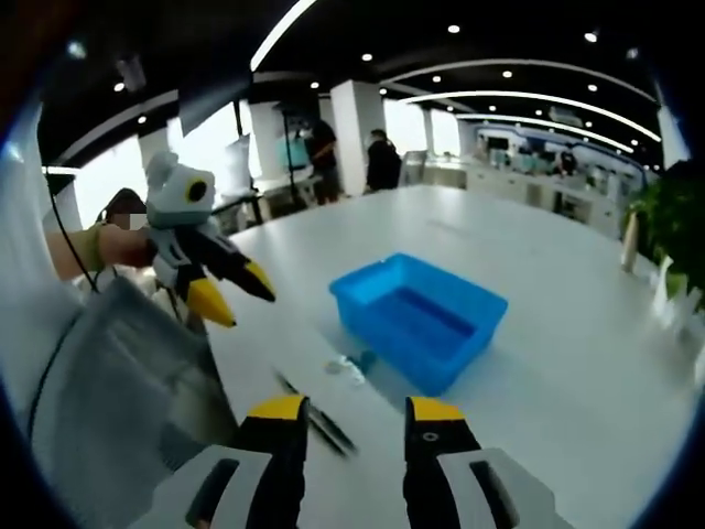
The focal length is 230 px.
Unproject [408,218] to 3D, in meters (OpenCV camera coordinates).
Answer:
(0.154, -0.186, 0.652)

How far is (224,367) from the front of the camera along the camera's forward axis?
0.24 meters

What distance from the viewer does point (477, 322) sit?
24.3 centimetres

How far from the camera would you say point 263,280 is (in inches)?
8.74

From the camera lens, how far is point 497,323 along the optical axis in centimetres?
19.1

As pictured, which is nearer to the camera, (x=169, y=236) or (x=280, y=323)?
(x=169, y=236)

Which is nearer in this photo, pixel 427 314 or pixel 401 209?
pixel 427 314

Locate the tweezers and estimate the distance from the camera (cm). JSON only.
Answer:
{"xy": [316, 419], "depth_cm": 18.3}

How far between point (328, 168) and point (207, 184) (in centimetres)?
252.2

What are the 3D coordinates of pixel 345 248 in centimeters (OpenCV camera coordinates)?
(-2.2, -7.4, 50.1)

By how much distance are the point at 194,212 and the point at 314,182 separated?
7.540 feet

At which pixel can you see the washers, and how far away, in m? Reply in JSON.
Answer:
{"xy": [347, 367], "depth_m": 0.233}

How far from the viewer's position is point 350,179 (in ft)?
12.92

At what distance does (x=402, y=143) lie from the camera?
4.43 meters

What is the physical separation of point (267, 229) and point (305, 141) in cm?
148.8

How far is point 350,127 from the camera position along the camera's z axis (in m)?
3.35

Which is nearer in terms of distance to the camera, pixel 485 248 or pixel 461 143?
pixel 485 248

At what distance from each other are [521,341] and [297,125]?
2.12 meters

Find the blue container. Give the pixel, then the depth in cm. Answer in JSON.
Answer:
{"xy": [419, 317], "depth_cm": 28.5}

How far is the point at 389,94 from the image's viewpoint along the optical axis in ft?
12.38
